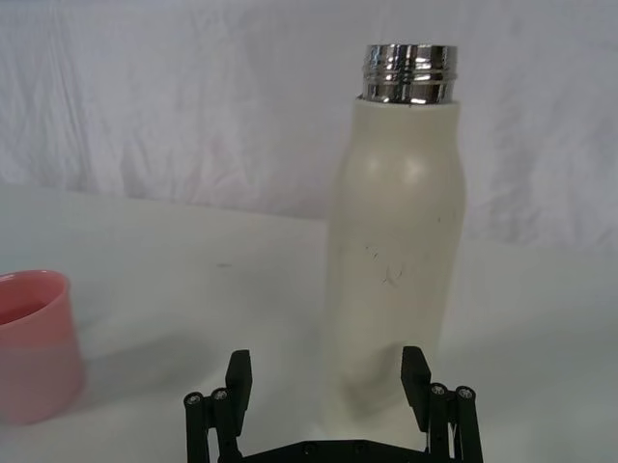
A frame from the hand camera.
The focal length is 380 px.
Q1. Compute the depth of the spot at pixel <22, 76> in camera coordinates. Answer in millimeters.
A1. Close to 657 mm.

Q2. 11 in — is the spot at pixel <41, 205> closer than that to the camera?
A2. no

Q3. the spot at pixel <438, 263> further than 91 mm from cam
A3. yes

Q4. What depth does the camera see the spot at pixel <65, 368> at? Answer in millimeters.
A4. That's 253 mm.

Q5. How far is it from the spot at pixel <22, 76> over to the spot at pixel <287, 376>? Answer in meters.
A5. It comes to 0.720 m.

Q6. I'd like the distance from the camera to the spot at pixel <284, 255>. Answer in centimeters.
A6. The camera is 48.6 cm from the spot at pixel <284, 255>.

